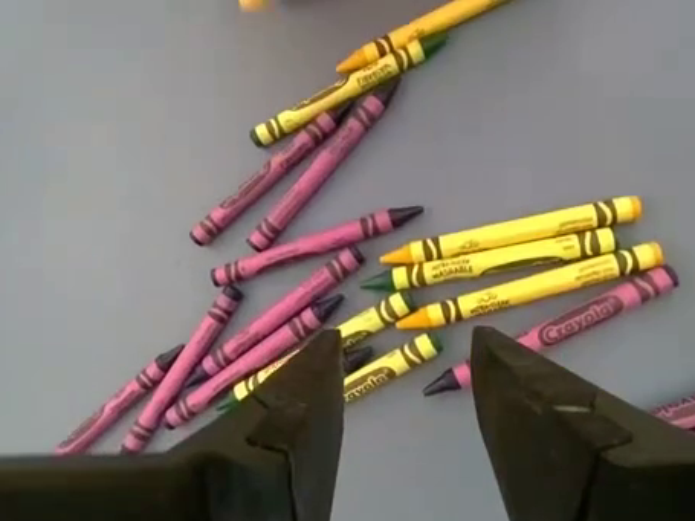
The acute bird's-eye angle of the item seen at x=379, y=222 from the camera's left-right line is 15°.
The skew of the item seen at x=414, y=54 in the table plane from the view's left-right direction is 22°.
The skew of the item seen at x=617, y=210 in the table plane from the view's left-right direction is 8°.
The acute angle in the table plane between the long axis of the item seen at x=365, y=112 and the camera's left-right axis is 47°.
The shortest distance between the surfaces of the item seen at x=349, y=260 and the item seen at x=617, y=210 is 0.3 inches.
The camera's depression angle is 69°.
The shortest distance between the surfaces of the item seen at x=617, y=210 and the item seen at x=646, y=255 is 0.4 inches.
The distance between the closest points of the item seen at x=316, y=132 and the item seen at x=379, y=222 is 0.5 inches.
